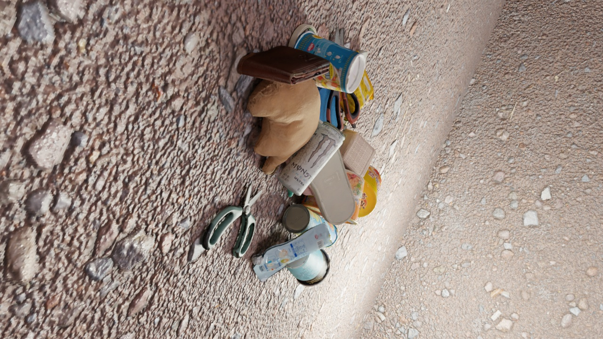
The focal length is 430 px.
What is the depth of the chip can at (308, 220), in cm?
107.9
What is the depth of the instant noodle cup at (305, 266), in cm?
109.8
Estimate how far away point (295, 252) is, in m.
0.965
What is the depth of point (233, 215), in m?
0.797
